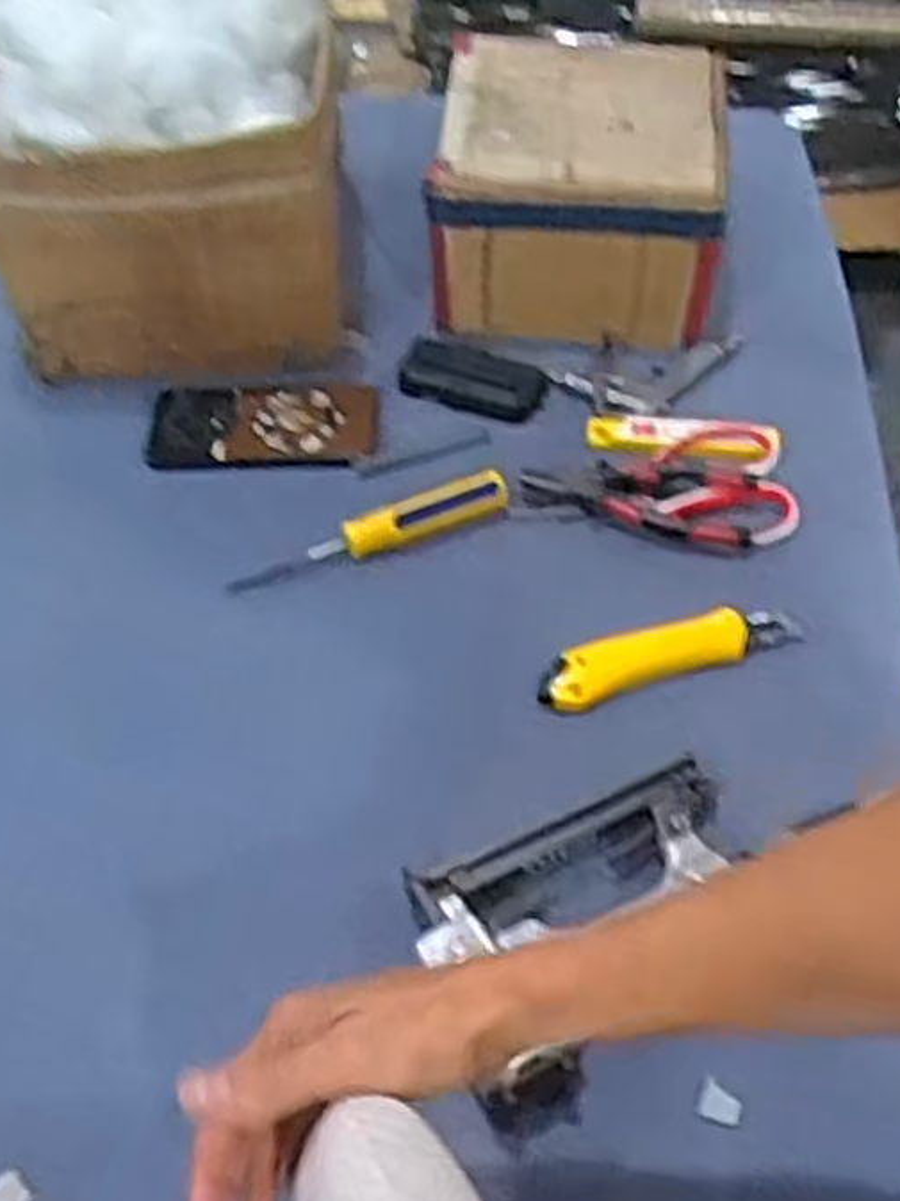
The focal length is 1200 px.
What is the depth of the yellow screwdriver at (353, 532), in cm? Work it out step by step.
Opposite edges: (225, 588), (508, 486)
Actual size across the view: about 19.9 cm
Size in the image = sqrt((508 - 225)^2 + (588 - 486)^2) = 301 px
Distance = focal length * actual size / size in the image = 1200 * 19.9 / 301 = 79.3 cm
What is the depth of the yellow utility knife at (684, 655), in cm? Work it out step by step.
Opposite edges: (536, 697), (786, 618)
Actual size across the view: about 16.1 cm
Size in the image = sqrt((786 - 536)^2 + (697 - 618)^2) = 262 px
Distance = focal length * actual size / size in the image = 1200 * 16.1 / 262 = 73.7 cm
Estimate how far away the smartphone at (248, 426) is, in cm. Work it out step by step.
Opposite edges: (149, 429), (379, 422)
Actual size across the view: about 16.7 cm
Size in the image = sqrt((379 - 149)^2 + (429 - 422)^2) = 230 px
Distance = focal length * actual size / size in the image = 1200 * 16.7 / 230 = 87.1 cm
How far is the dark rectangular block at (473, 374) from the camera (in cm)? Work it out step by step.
Opposite edges: (401, 359), (544, 402)
Actual size across the view: about 11.1 cm
Size in the image = sqrt((544 - 401)^2 + (402 - 359)^2) = 149 px
Distance = focal length * actual size / size in the image = 1200 * 11.1 / 149 = 89.4 cm
